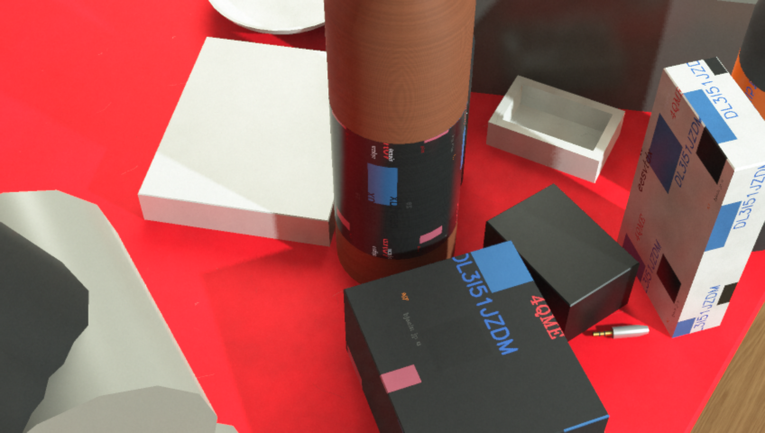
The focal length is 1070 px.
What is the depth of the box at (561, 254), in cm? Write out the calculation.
True size ≈ 10.1 cm
Opposite edges: (515, 204), (613, 312)
Size in pixels = √((613 - 515)² + (312 - 204)²) = 146 px
Distance = focal length · true size / size in pixels = 1070 · 10.1 / 146 = 74.0 cm
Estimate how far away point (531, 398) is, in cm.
63.3
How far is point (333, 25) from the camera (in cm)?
60.7
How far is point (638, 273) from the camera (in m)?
0.775
